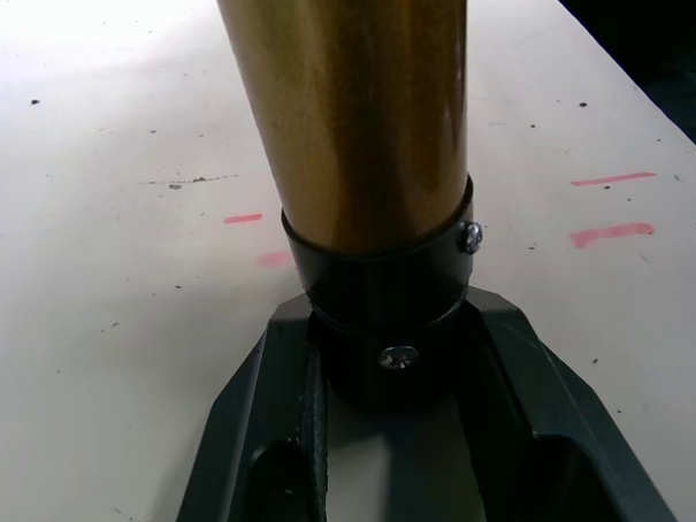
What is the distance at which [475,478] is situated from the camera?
0.077m

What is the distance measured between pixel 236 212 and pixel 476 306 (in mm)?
77

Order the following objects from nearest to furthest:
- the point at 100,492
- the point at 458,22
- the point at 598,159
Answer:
the point at 458,22, the point at 100,492, the point at 598,159

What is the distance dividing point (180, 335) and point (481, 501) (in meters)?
0.071

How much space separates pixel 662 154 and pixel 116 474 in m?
0.160

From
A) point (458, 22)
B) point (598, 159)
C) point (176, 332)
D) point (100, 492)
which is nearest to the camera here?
point (458, 22)

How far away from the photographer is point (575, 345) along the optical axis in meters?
0.095

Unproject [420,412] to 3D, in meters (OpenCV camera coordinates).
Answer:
(0.013, 0.028, 0.085)

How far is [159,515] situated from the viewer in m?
0.079

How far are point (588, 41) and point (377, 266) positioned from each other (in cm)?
17.3

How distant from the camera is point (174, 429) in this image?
0.290 feet

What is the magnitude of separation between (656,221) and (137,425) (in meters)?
0.131

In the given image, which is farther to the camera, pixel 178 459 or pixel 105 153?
pixel 105 153

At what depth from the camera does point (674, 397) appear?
87 millimetres

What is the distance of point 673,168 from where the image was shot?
0.128 metres

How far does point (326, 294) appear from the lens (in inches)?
2.72

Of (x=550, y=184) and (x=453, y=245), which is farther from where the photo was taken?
(x=550, y=184)

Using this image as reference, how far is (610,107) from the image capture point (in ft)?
0.490

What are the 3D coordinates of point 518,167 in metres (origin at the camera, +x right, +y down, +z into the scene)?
(0.050, -0.028, 0.134)

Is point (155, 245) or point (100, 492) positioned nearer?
point (100, 492)

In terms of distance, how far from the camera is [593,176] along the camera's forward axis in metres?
0.129

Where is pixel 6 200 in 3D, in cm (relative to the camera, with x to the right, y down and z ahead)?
(-11.0, -1.9, 14.2)

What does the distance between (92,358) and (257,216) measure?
54 millimetres
